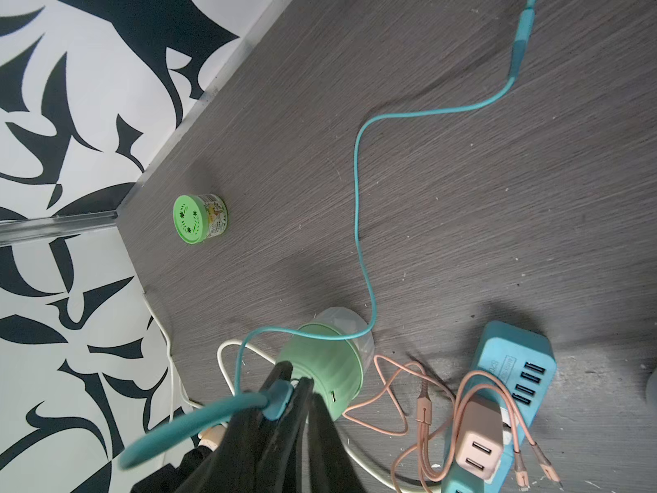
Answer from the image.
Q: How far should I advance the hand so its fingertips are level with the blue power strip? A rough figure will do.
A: 11 cm
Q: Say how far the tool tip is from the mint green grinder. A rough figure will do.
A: 17 cm
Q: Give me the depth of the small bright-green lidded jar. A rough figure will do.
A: 39 cm
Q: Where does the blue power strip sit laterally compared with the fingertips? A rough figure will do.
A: 18 cm right
